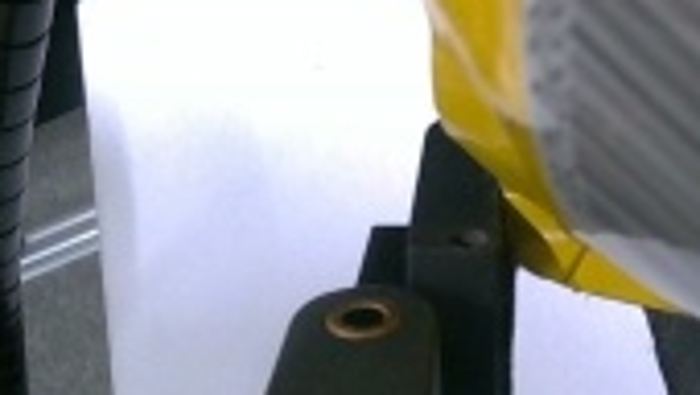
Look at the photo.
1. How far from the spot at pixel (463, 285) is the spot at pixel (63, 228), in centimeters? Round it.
~129 cm
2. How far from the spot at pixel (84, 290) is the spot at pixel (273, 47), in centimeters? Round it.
~96 cm
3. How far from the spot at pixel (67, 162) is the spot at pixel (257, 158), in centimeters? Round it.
~115 cm
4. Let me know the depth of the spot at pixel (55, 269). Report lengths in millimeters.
Around 1272 mm.
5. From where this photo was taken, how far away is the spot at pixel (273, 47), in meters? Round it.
About 0.35 m.
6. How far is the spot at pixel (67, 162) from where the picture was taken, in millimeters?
Looks like 1399 mm.
